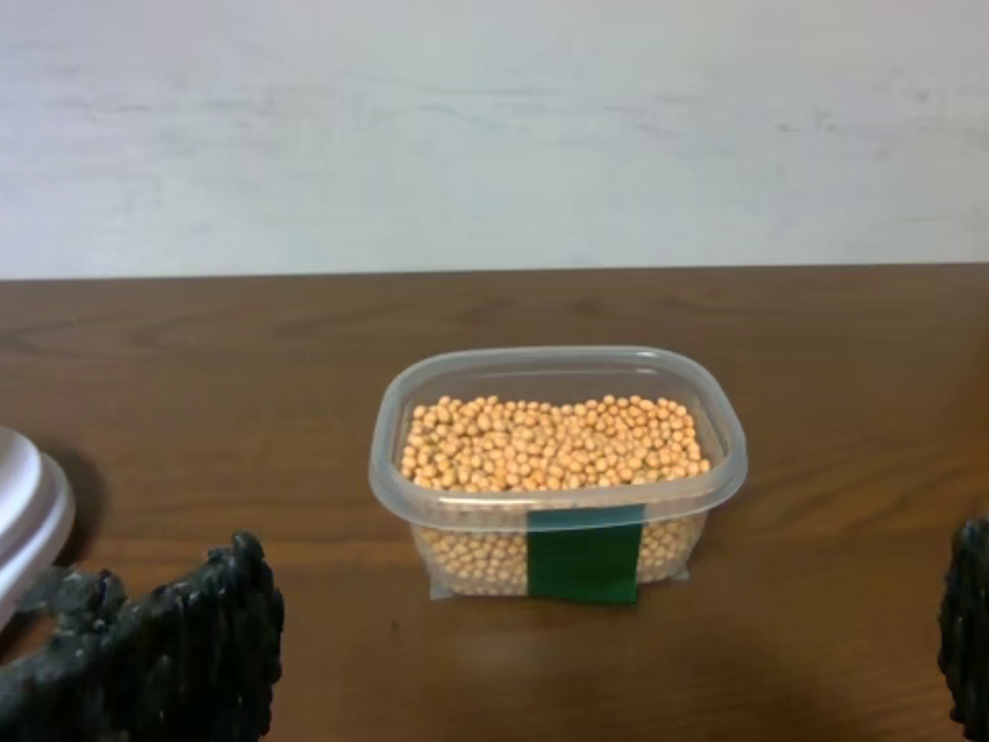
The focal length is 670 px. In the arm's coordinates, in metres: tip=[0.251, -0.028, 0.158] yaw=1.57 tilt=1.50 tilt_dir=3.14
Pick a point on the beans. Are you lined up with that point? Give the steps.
Beans: at (555, 442)
Spot straight below the gripper: below the image
Offset right in the image ≈ -0.018 m
Offset up in the image ≈ 0.190 m
Image right, in the arm's axes = (cos(yaw), sin(yaw)) = (cos(1.57), sin(1.57)) = (0.001, 1.000)
Image up, in the arm's axes = (-sin(yaw), cos(yaw)) = (-1.000, 0.001)
Move = offset right · image right + offset up · image up = -0.018 · (0.001, 1.000) + 0.190 · (-1.000, 0.001) = (-0.190, -0.018) m
Target = tip + move = (0.251, -0.028) + (-0.190, -0.018) = (0.061, -0.046) m
Distance to move = √((-0.190)² + (-0.018)²) = 0.191 m
Lined up (within 0.02 m)? 0.191 ≥ 0.02, so no
